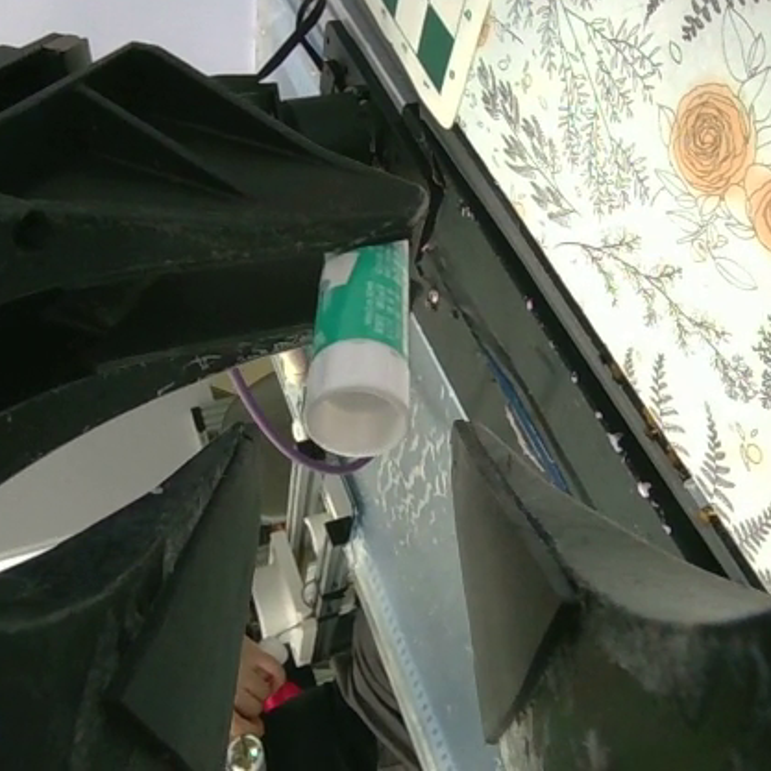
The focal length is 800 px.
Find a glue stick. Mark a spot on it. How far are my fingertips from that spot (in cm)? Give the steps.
Where the fingertips would meet: pixel (356, 435), depth ≈ 14.9 cm
Glue stick: pixel (355, 387), depth ≈ 13.9 cm
Ahead = object depth − fingertip depth = 13.9 − 14.9 = -1.0 cm
Right of the fingertips ≈ 0.0 cm
Down from the fingertips ≈ -0.9 cm
Distance = √(ahead² + right² + down²) = √((-1.0)² + 0.0² + (-0.9)²) = 1.3 cm
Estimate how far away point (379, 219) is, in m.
0.171
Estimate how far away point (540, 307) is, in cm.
42.1
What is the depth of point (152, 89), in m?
0.188
